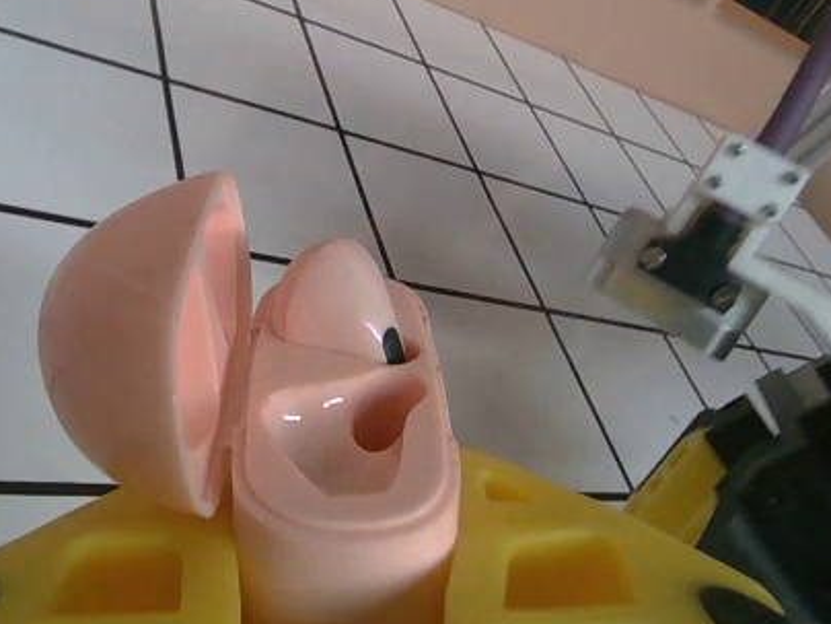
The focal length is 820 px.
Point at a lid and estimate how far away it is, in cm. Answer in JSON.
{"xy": [149, 299], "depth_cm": 6.8}
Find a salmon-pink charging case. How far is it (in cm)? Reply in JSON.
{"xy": [305, 402], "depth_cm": 7.8}
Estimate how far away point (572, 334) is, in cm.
41.8
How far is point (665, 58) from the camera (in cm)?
74.4
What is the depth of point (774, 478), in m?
0.18
